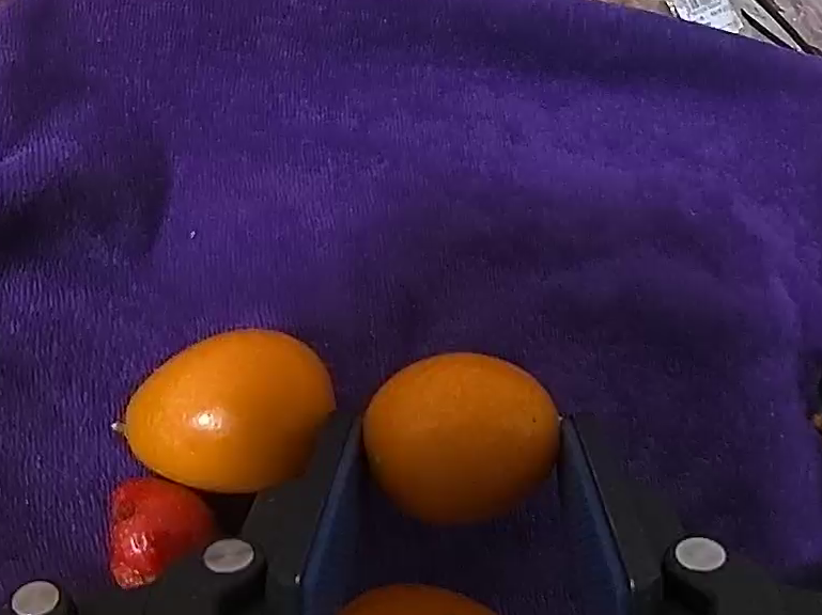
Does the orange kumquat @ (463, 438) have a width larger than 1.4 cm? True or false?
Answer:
true
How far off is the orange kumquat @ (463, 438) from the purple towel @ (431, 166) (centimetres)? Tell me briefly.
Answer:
About 10.2 cm.
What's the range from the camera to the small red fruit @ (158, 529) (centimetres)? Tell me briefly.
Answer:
Roughly 10.2 cm from the viewpoint.
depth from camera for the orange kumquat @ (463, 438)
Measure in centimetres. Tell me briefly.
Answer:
I'd say 10.7 cm.
